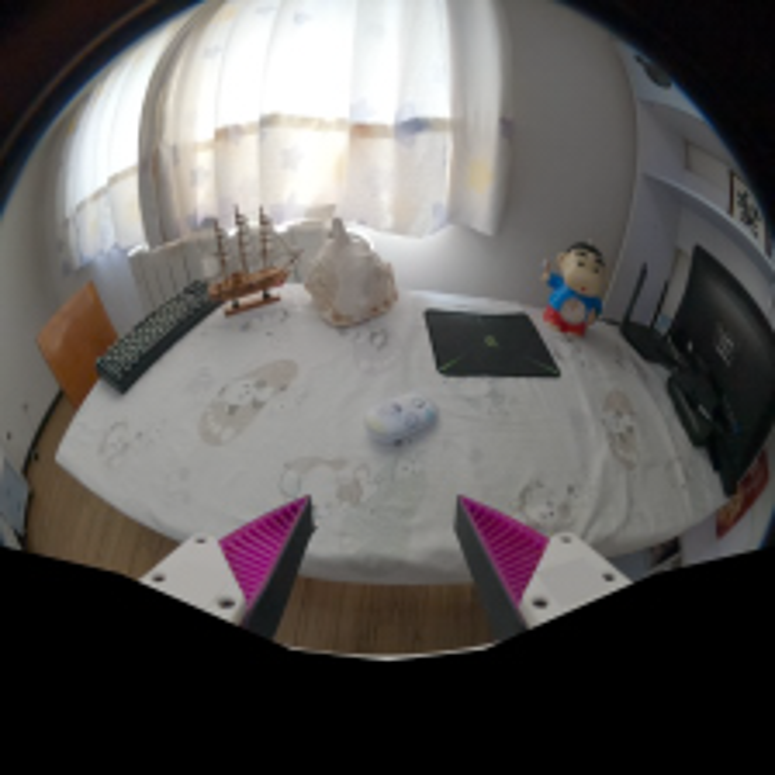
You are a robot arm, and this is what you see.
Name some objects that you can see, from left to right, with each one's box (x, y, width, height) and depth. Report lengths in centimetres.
black keyboard: [97, 280, 124, 114], 46.4 cm
wooden model ship: [208, 208, 93, 107], 56.2 cm
large seashell: [304, 218, 94, 107], 53.5 cm
cartoon boy figurine: [540, 242, 65, 94], 56.4 cm

